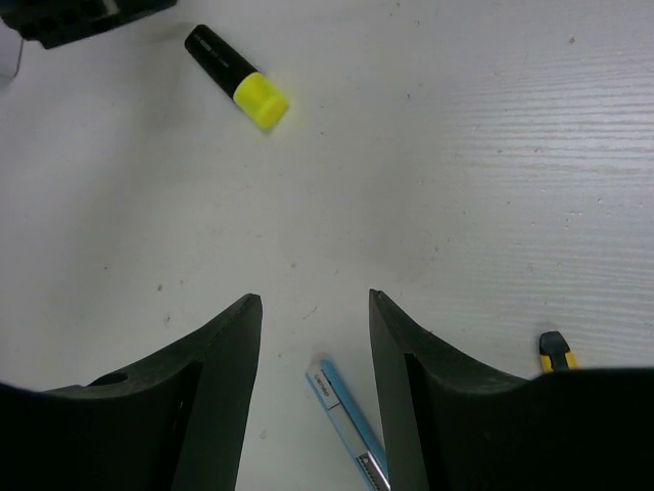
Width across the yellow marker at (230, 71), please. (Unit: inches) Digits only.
1.0
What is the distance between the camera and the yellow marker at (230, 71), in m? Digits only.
0.278
